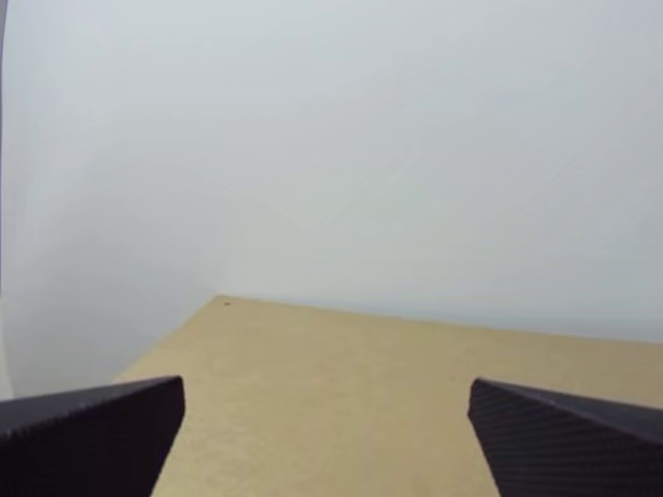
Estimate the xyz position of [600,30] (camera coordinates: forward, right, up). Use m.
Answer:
(0.471, 0.319, 0.262)

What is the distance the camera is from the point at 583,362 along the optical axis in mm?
462

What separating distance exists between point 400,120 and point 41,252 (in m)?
0.549

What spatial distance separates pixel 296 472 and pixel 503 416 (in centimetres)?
23.3

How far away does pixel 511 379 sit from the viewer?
1.400ft

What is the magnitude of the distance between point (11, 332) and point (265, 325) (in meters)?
0.504

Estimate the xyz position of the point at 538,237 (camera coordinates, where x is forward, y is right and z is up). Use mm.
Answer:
(536, 242, 14)

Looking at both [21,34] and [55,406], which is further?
[21,34]

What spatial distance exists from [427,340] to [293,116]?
292 mm

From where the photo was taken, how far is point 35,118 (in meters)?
0.606

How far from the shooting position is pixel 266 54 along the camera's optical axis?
0.536 m

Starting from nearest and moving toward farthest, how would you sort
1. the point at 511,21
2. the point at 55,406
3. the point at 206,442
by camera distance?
the point at 55,406 → the point at 206,442 → the point at 511,21

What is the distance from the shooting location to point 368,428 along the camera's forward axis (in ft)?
1.130

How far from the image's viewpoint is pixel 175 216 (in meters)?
0.593

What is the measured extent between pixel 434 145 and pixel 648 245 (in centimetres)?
30.2

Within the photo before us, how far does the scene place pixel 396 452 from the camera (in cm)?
31.6

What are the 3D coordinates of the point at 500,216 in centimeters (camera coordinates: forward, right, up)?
(53.7, 19.4, 3.8)

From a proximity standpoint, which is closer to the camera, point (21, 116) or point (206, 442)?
point (206, 442)

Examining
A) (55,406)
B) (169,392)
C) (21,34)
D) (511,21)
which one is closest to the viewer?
(55,406)

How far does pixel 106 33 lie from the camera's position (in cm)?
56.2

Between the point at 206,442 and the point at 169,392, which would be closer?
the point at 169,392

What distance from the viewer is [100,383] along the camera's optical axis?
2.191ft

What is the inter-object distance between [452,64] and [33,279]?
0.670 meters
